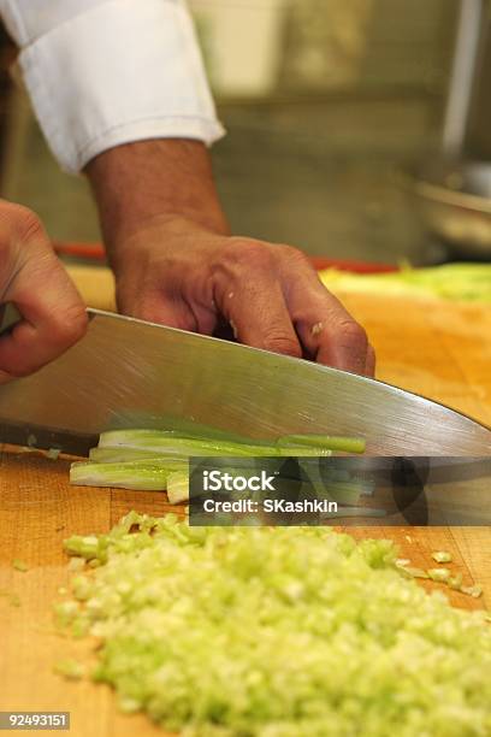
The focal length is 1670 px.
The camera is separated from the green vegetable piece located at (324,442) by 74cm.
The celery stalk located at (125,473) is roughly 1cm across.
